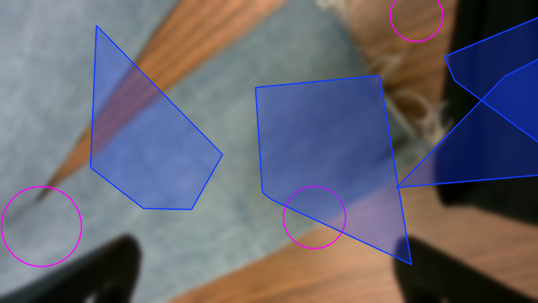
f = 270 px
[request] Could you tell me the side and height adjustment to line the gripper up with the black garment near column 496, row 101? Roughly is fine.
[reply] 123mm to the right, 35mm up
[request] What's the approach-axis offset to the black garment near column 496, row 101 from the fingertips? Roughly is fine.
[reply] 72mm
